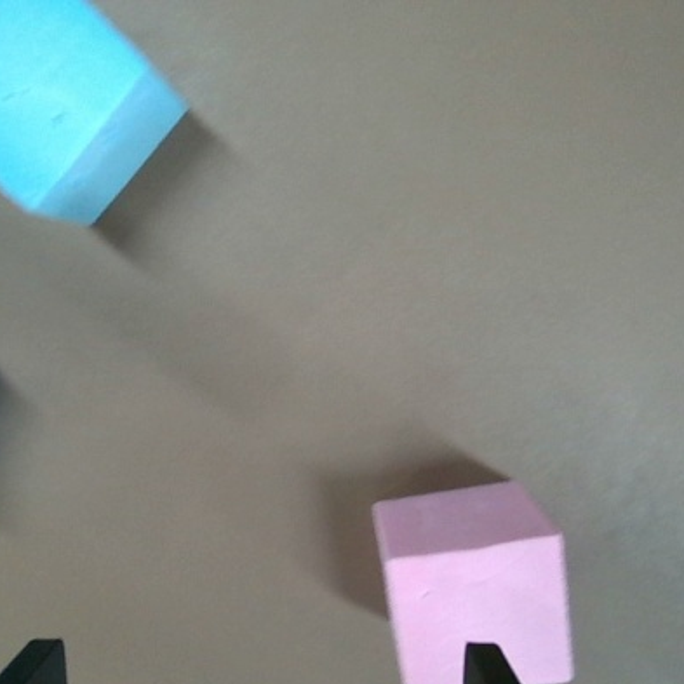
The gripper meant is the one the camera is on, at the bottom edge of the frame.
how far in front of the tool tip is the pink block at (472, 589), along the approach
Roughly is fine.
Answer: roughly 0.08 m
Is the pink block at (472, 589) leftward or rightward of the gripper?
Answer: right
